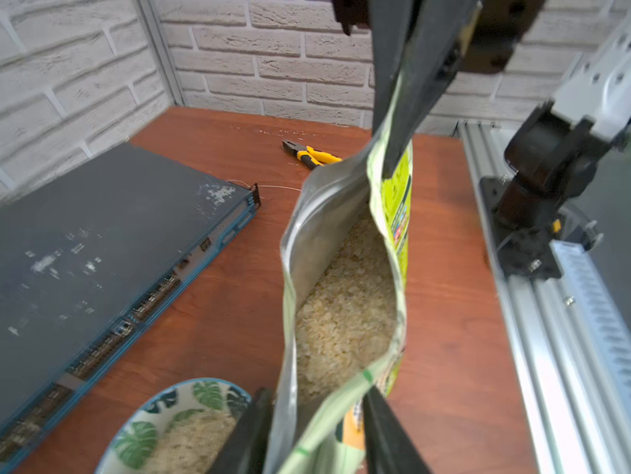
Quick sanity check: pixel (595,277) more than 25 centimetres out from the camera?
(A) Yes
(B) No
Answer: A
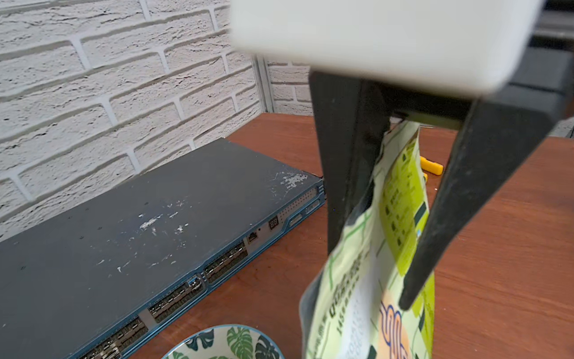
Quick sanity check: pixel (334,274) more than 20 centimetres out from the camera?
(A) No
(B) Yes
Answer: A
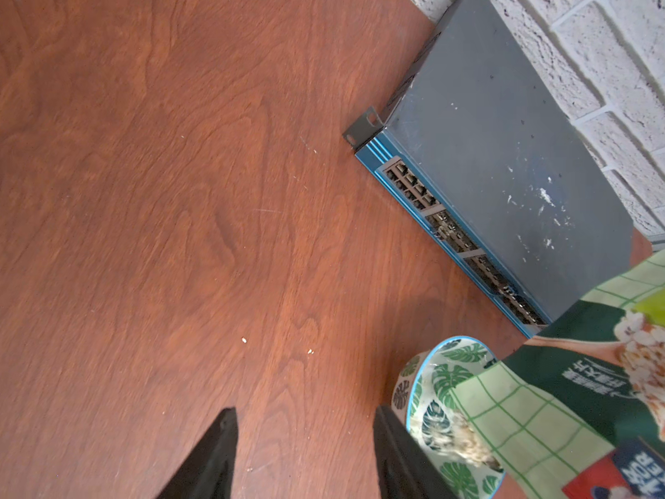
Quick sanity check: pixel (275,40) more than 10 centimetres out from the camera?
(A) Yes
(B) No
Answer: A
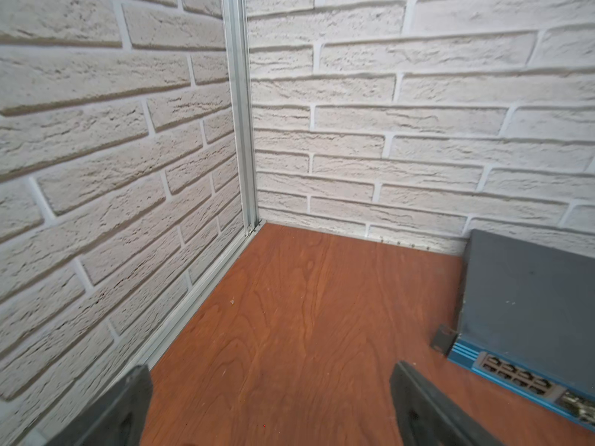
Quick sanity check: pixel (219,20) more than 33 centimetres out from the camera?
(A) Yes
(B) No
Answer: A
